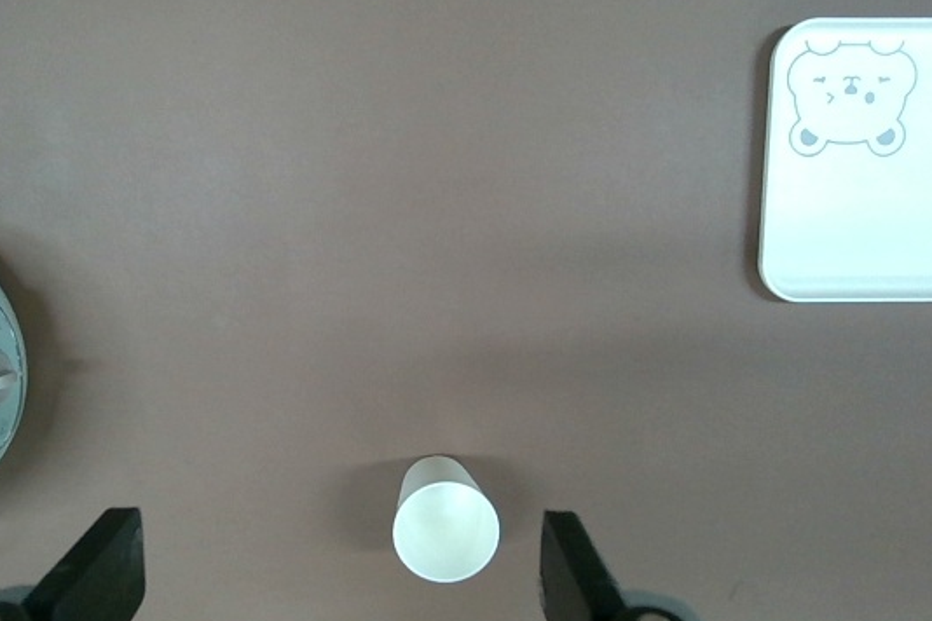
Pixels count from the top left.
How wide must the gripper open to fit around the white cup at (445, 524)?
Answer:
7.4 cm.
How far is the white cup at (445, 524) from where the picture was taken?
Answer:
48.7 cm.
